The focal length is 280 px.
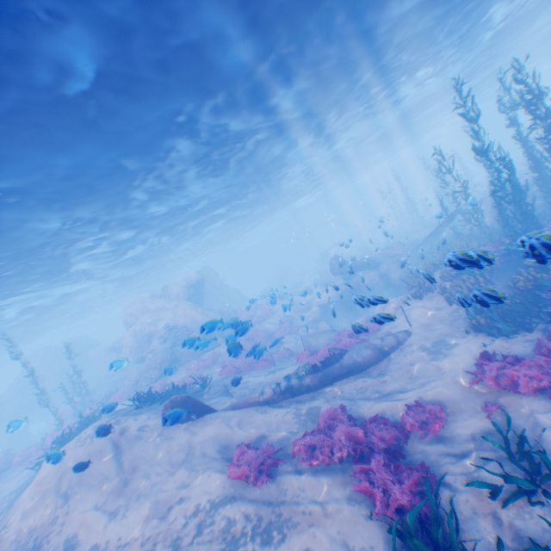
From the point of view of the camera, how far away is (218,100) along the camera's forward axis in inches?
465

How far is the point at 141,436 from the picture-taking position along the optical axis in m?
9.80

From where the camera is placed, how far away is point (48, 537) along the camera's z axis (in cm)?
751

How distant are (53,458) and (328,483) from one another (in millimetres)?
7084

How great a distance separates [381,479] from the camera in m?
5.80

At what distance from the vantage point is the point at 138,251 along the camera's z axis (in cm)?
2680

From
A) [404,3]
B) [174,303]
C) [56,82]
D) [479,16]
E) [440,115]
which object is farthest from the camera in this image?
[440,115]

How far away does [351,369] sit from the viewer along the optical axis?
433 inches

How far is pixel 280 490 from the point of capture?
6676mm

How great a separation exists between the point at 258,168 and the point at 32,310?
86.3 ft

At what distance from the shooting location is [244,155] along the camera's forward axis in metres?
18.4

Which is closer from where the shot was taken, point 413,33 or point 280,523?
point 280,523

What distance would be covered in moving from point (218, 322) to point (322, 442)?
4155 mm

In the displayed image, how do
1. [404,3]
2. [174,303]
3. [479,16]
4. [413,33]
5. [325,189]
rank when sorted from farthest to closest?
[325,189], [174,303], [479,16], [413,33], [404,3]

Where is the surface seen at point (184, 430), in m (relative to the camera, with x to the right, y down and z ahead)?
(-3.16, 5.41, 9.59)

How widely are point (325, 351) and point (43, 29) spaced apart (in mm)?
14030

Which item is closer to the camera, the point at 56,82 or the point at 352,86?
the point at 56,82

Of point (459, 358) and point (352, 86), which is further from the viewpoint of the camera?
point (352, 86)

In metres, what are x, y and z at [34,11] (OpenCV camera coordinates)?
(-5.27, -5.76, 6.01)

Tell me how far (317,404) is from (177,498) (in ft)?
16.1

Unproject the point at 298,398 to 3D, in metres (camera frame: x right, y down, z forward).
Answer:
(0.86, 4.64, 10.41)

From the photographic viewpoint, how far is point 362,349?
11398 mm

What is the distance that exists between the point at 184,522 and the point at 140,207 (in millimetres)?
16668
